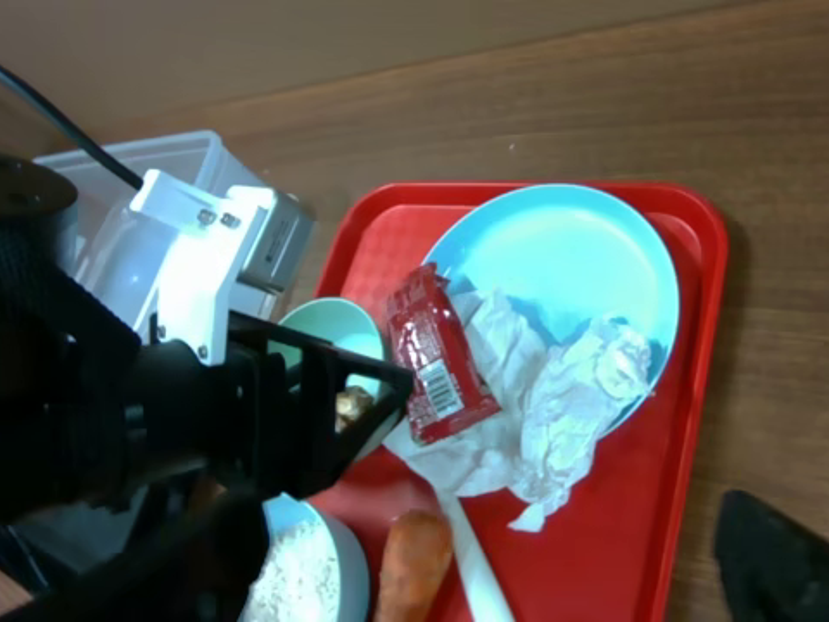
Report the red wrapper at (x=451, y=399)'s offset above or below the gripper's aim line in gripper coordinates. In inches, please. down by 4.5in
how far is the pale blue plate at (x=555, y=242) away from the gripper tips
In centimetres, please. 30.0cm
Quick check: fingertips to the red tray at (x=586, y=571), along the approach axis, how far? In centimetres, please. 14.3cm
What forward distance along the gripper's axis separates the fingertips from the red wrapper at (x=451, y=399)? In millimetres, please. 206mm
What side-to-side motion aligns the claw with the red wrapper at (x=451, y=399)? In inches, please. left by 0.9in
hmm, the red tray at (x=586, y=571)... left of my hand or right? right
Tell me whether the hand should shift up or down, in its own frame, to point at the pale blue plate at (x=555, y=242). down
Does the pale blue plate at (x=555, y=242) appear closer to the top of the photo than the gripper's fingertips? yes
